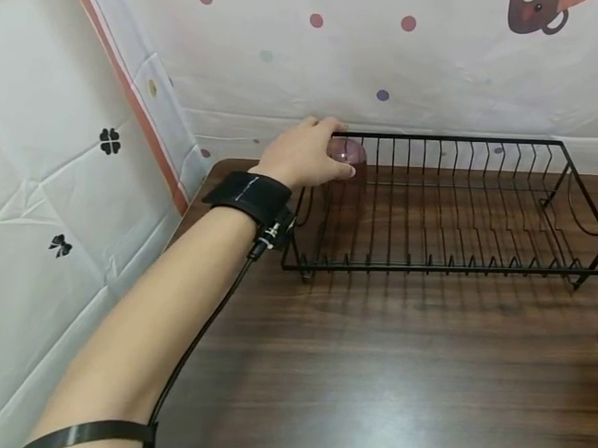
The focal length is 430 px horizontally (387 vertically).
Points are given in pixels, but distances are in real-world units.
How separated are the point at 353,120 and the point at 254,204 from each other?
1.089 feet

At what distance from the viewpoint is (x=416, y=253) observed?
0.582 m

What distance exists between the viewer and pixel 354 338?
0.556 meters

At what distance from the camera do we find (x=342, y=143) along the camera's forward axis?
647 millimetres

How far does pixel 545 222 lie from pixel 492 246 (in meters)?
0.103

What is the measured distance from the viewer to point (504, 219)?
0.601 m

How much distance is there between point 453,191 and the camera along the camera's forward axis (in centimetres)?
64.7

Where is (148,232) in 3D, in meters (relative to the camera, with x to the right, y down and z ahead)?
(-0.225, 0.012, 0.742)

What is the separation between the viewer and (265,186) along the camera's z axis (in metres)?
0.444

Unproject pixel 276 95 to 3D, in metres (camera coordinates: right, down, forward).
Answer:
(-0.036, -0.221, 0.675)

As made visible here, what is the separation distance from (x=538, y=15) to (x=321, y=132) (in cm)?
32.9

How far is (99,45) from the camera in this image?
52.9 cm

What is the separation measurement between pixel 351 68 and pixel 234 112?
0.222 metres

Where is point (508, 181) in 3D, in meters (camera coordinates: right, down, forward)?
(0.337, -0.073, 0.639)

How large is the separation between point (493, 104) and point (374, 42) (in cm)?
21.4

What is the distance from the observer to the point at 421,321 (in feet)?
1.827

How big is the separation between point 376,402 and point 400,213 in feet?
0.958

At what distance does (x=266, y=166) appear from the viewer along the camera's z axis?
1.626 ft

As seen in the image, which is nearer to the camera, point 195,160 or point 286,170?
point 286,170
